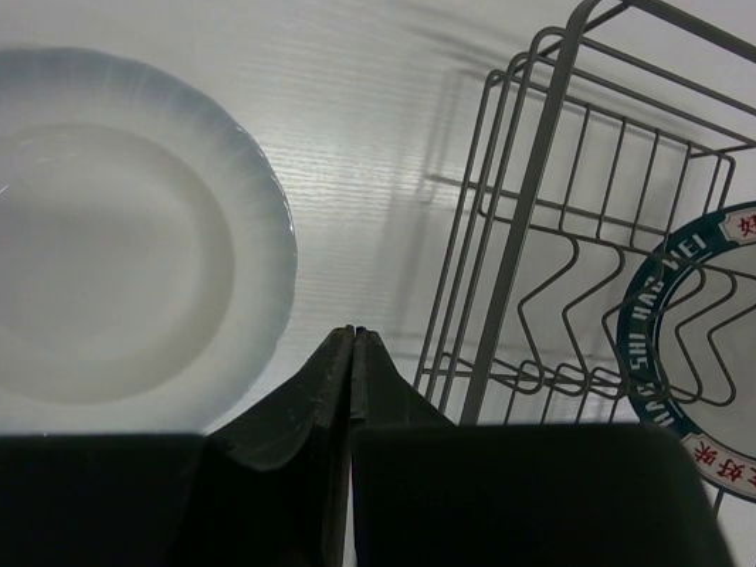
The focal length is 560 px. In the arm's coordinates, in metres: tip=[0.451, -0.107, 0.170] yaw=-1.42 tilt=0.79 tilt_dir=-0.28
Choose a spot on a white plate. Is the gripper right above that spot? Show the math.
White plate: at (109, 251)
Where the gripper would land: (256, 265)
Gap right in the picture ≈ -0.065 m
Gap up in the picture ≈ 0.009 m
Picture right, in the arm's axes = (cos(yaw), sin(yaw)) = (cos(-1.42), sin(-1.42)) = (0.150, -0.989)
Picture up, in the arm's axes = (-sin(yaw), cos(yaw)) = (0.989, 0.150)
Move = gap right × picture right + gap up × picture up = -0.065 × (0.150, -0.989) + 0.009 × (0.989, 0.150) = (-0.001, 0.066) m
Goal = tip + move = (0.451, -0.107) + (-0.001, 0.066) = (0.450, -0.041) m
Length of the move = √((-0.001)² + 0.066²) = 0.066 m
Lined up (within 0.02 m)? 0.066 ≥ 0.02, so no
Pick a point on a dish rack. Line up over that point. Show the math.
Dish rack: at (607, 149)
Where the gripper would land: (256, 265)
Gap right in the picture ≈ 0.232 m
Gap up in the picture ≈ 0.059 m
Picture right, in the arm's axes = (cos(yaw), sin(yaw)) = (cos(-1.42), sin(-1.42)) = (0.150, -0.989)
Picture up, in the arm's axes = (-sin(yaw), cos(yaw)) = (0.989, 0.150)
Move = gap right × picture right + gap up × picture up = 0.232 × (0.150, -0.989) + 0.059 × (0.989, 0.150) = (0.093, -0.221) m
Goal = tip + move = (0.451, -0.107) + (0.093, -0.221) = (0.544, -0.328) m
Length of the move = √(0.093² + (-0.221)²) = 0.240 m
Already lined up (within 0.02 m)? 0.240 ≥ 0.02, so no
